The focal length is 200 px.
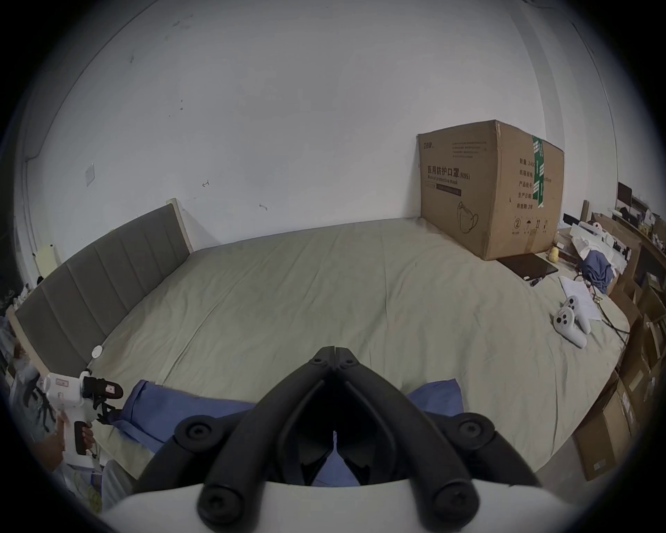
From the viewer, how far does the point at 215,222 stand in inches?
41.97

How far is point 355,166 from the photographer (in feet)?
3.183

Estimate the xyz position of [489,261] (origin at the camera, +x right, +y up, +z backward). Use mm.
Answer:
(565, 19, -564)

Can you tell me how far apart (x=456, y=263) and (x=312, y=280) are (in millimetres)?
482

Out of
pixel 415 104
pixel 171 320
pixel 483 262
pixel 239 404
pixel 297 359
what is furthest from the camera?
pixel 415 104

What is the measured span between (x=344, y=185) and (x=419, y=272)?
67.7 centimetres

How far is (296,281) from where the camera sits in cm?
60.6

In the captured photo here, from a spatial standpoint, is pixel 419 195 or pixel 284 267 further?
pixel 419 195

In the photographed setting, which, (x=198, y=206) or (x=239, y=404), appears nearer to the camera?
(x=239, y=404)

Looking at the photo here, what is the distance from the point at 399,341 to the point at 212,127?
1.310 meters

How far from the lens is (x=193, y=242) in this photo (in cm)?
110.9

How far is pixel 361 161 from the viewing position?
0.956 metres

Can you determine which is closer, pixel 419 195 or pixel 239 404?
pixel 239 404

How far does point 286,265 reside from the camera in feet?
2.354

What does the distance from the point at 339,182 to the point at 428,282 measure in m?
0.741

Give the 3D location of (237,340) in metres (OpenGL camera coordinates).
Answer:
(-0.221, -0.171, -0.406)

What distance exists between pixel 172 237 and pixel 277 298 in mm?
922

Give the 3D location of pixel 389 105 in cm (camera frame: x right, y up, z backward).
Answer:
(30.1, 86.1, -79.8)

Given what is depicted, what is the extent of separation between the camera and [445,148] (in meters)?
0.678

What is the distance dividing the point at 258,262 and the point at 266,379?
1.782ft

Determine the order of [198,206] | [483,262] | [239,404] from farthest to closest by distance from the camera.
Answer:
[198,206]
[483,262]
[239,404]

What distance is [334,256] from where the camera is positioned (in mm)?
729

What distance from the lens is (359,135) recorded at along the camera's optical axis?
34.91 inches
